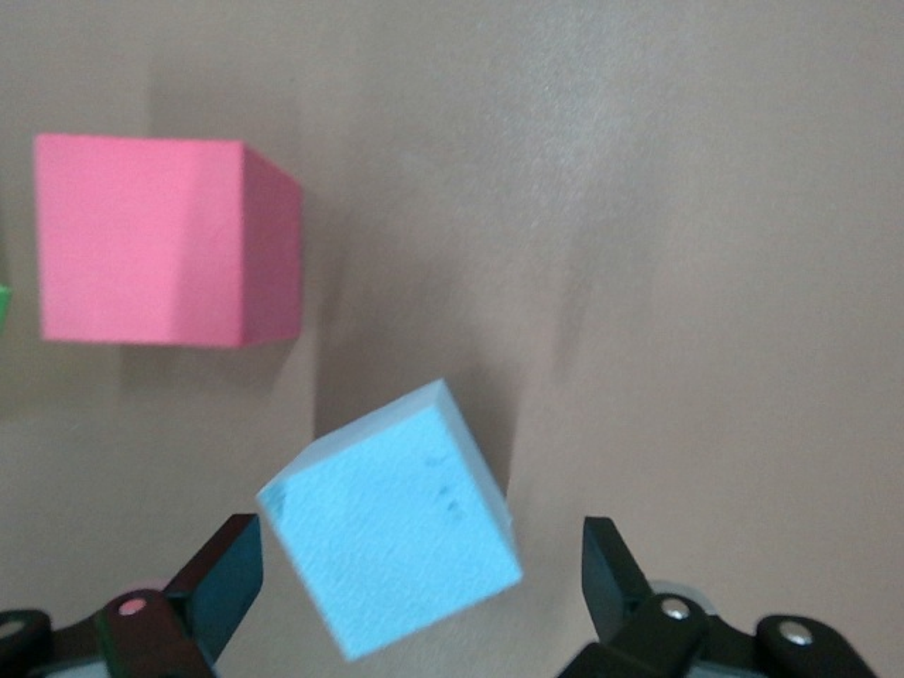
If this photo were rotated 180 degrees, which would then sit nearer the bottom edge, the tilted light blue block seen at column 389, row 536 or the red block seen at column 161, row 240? the red block
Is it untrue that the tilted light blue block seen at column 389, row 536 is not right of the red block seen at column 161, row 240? yes
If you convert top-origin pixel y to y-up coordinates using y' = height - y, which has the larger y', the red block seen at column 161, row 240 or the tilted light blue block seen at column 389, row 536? the red block
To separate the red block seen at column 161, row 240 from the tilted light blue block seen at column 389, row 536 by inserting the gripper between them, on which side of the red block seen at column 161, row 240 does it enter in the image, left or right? right
